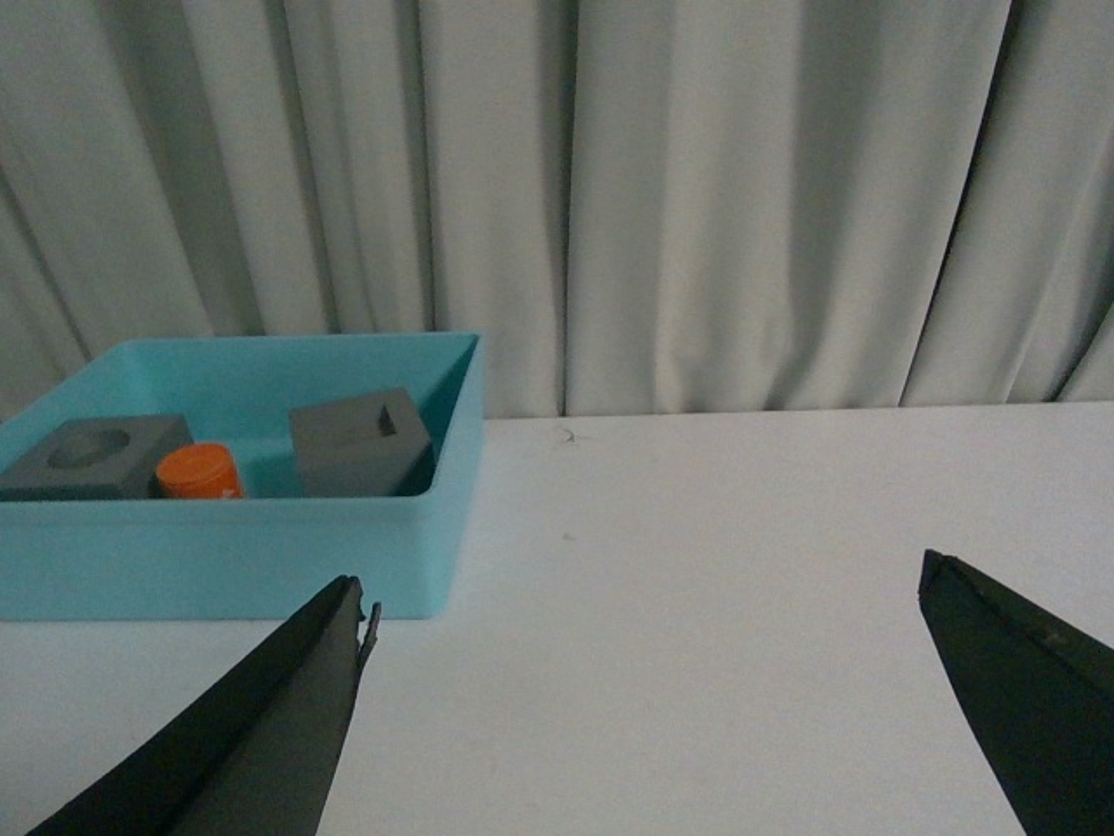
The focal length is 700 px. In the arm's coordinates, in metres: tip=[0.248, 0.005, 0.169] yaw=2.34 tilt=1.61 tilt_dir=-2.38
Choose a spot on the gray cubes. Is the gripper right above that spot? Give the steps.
Gray cubes: at (359, 443)
Going straight down, the gripper lands: below the image
Gap right in the image: about -0.148 m
Gap up in the image: about 0.334 m
Image right, in the arm's axes = (cos(yaw), sin(yaw)) = (cos(2.34), sin(2.34)) = (-0.696, 0.718)
Image up, in the arm's axes = (-sin(yaw), cos(yaw)) = (-0.718, -0.696)
Move = gap right * image right + gap up * image up = -0.148 * (-0.696, 0.718) + 0.334 * (-0.718, -0.696) = (-0.137, -0.339) m
Goal = tip + move = (0.248, 0.005) + (-0.137, -0.339) = (0.111, -0.334) m
Distance to move = sqrt((-0.137)^2 + (-0.339)^2) = 0.366 m
Lined up (within 0.02 m)? 0.366 >= 0.02, so no
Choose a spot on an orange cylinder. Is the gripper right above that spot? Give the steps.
Orange cylinder: at (197, 471)
Going straight down, the gripper lands: below the image
Gap right in the image: about -0.250 m
Gap up in the image: about 0.307 m
Image right, in the arm's axes = (cos(yaw), sin(yaw)) = (cos(2.34), sin(2.34)) = (-0.696, 0.718)
Image up, in the arm's axes = (-sin(yaw), cos(yaw)) = (-0.718, -0.696)
Move = gap right * image right + gap up * image up = -0.250 * (-0.696, 0.718) + 0.307 * (-0.718, -0.696) = (-0.046, -0.393) m
Goal = tip + move = (0.248, 0.005) + (-0.046, -0.393) = (0.202, -0.388) m
Distance to move = sqrt((-0.046)^2 + (-0.393)^2) = 0.396 m
Lined up (within 0.02 m)? 0.396 >= 0.02, so no
